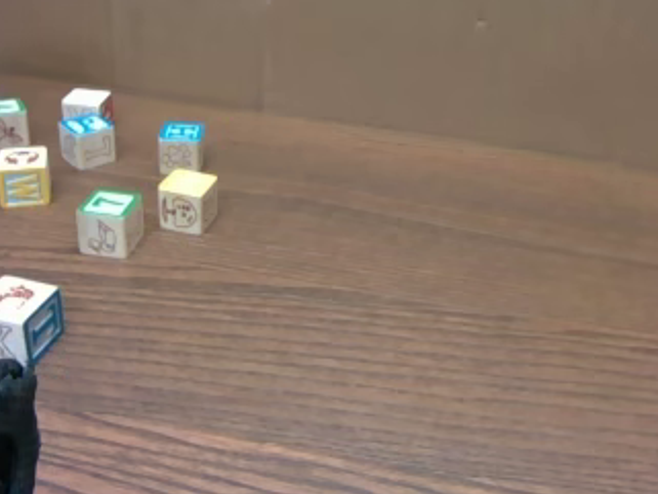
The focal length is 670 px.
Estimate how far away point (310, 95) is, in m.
0.639
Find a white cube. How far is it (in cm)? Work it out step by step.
Position in the image: (85, 130)
Endpoints: (85, 115), (89, 166)
Span in the image = √((89 − 85)² + (166 − 115)²) = 51 px
Physical span ≈ 3.9 cm
Distance from the camera = focal length × physical span / span in the image = 670 × 3.9 / 51 = 51.2 cm
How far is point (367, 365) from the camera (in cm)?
35.6
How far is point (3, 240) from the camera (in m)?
0.414
